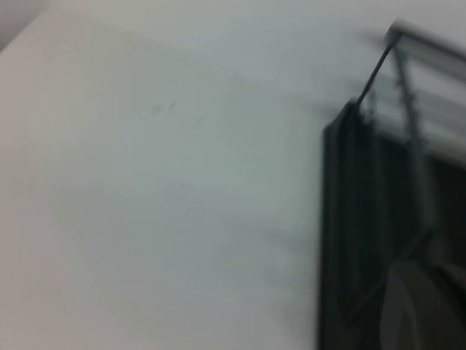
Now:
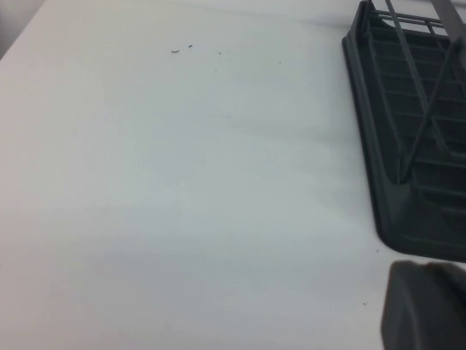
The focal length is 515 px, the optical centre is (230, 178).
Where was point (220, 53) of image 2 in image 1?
[202, 117]
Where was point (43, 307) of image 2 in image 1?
out of view
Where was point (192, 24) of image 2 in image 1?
[181, 76]
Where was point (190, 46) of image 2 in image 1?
[173, 103]
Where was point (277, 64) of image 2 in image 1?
[257, 140]
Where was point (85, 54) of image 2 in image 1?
[62, 94]
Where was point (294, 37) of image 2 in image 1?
[280, 110]
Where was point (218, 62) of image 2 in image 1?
[198, 128]
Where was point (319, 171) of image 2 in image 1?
[273, 278]
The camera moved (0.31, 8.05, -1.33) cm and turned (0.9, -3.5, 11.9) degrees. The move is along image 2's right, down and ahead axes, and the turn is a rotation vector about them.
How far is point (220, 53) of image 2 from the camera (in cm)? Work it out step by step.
Same point in image 1: (202, 117)
Lens distortion: small
Corrected for the turn = (202, 117) rotated by (-0.9, 3.5, -11.9) degrees = (222, 129)
Parallax in y = 129 - 53 = 76 px
Pixels from centre = 129 - 178 = -49 px
Depth = (focal length * move down - pixels from centre * move ahead) / parallax = (515 * 8.05 - (-49) * (-1.33)) / 76 = (4145.75 - 65.17) / 76 = 4080.58 / 76 = 53.7 cm
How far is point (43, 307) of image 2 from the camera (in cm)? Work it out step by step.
Same point in image 1: out of view, so can't triangulate
Depth: about 28.8 cm
